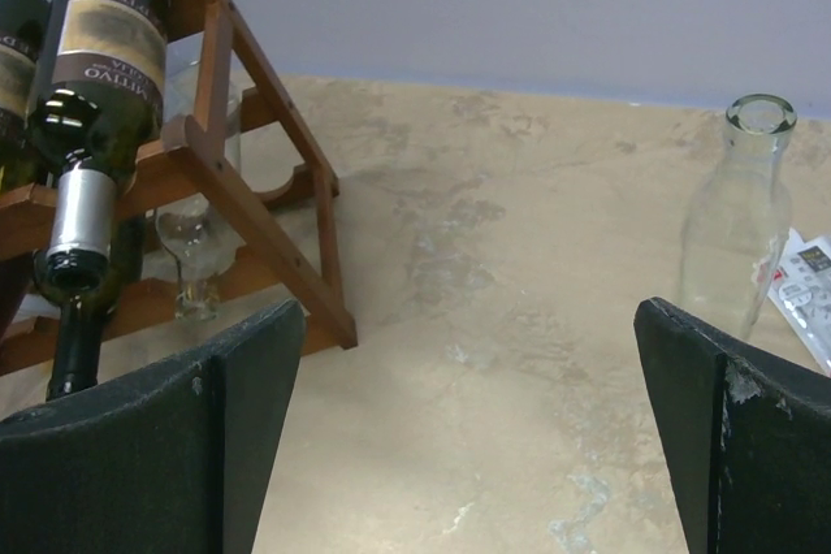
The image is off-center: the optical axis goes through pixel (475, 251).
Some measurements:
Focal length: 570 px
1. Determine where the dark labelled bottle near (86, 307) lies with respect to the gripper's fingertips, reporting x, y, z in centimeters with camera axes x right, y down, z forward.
(-29.1, 2.7, 27.1)
